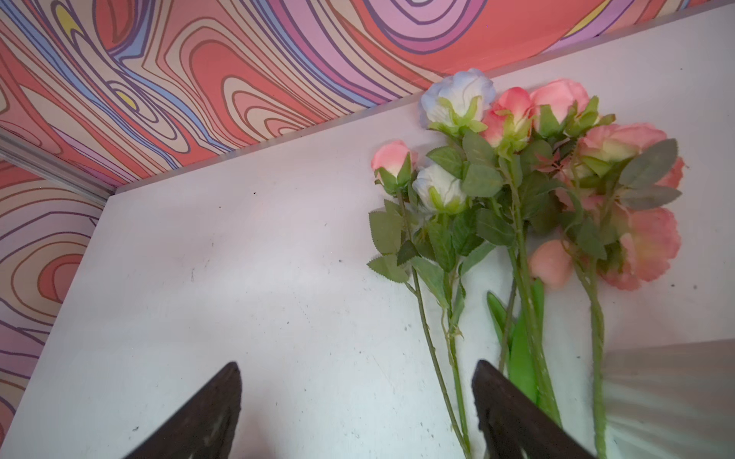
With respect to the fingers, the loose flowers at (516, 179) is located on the right.
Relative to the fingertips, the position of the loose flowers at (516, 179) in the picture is higher.
